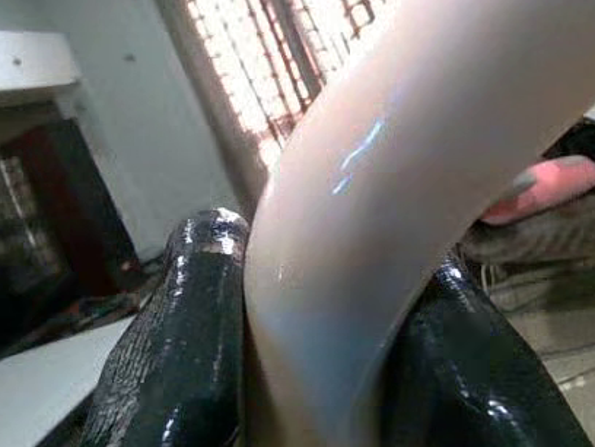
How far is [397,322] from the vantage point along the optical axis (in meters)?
0.069

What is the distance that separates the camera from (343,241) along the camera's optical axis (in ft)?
0.214

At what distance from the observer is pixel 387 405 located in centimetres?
7.3

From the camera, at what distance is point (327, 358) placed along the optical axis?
0.069 m

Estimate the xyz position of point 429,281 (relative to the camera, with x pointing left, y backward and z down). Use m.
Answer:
(-0.016, -0.072, 0.007)

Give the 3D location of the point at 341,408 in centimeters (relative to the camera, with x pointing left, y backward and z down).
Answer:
(-0.5, -7.2, 2.2)

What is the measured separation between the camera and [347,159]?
64 mm

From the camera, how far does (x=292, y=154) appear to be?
71 millimetres

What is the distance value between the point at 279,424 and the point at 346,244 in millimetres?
25

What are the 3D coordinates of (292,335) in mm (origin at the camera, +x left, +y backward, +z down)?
(1, -69, 13)

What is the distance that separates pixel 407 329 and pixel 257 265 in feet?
0.062

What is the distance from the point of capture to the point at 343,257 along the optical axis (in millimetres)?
66

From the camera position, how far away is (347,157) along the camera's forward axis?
0.064 meters

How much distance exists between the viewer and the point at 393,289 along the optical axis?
6.7 centimetres
